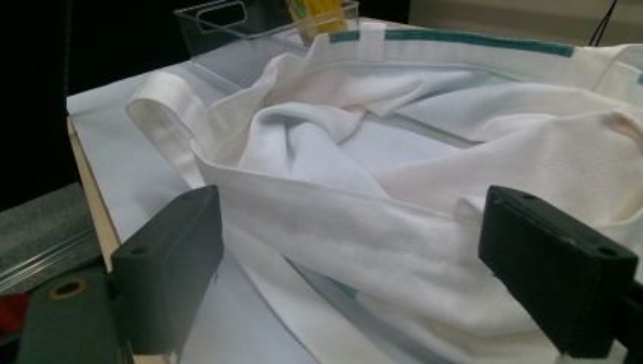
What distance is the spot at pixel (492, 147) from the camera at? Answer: 176 mm
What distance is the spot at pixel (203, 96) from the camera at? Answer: 424 mm
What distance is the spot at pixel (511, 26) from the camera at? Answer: 1327 mm
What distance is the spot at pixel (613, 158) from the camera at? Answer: 149 mm
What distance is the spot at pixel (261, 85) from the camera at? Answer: 262 mm
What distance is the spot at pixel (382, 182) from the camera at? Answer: 195 mm
